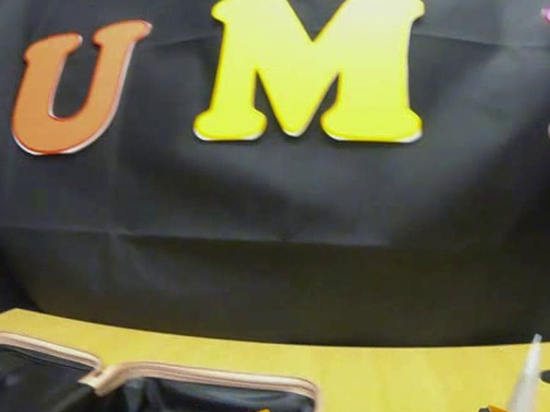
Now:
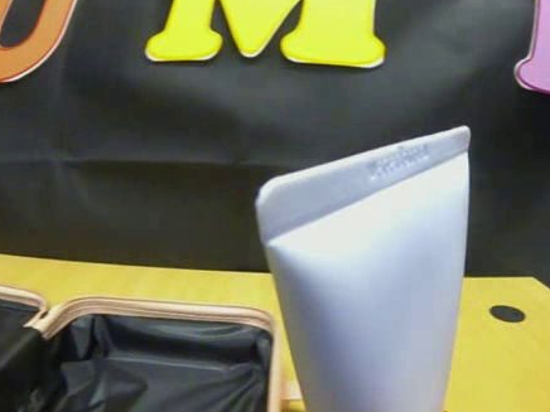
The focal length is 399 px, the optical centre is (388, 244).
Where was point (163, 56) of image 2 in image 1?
[212, 135]
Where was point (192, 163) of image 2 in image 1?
[244, 238]
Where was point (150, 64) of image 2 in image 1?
[201, 144]
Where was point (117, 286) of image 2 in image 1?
[172, 354]
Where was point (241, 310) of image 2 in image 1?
[289, 379]
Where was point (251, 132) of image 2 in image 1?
[300, 212]
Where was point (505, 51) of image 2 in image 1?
[538, 111]
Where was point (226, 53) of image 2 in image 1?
[271, 132]
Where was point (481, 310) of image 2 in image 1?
[531, 375]
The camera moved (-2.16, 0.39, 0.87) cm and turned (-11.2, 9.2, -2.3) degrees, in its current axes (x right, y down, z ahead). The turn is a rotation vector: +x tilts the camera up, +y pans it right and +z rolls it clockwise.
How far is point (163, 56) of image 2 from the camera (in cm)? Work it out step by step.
In image 1: (212, 135)
Lens distortion: too large to triangulate
Depth ≈ 43.1 cm
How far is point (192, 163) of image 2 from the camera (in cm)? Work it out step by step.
In image 1: (244, 238)
Lens distortion: too large to triangulate
Depth ≈ 49.3 cm
